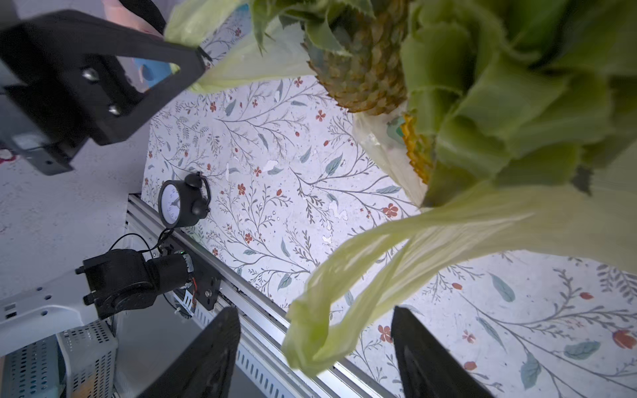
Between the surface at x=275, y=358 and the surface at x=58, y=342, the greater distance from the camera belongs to the surface at x=58, y=342.
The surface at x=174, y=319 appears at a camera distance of 0.49 meters.
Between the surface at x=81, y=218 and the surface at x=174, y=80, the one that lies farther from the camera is the surface at x=81, y=218.
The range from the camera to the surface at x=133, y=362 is 0.60 meters.
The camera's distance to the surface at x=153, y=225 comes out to 0.54 meters.
